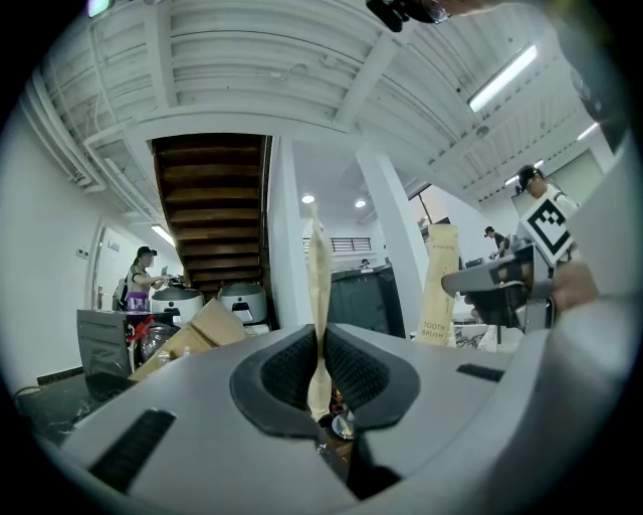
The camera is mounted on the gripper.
Between the point at (327, 121) and the point at (447, 181), the one that comes first in depth is the point at (327, 121).
Between the point at (405, 311) and the point at (223, 280), the one lying at greater depth is the point at (223, 280).
The range from the camera to the point at (395, 153) is 170 centimetres.
As the crow flies, the point at (405, 311) to the point at (327, 121) is 184 centimetres.
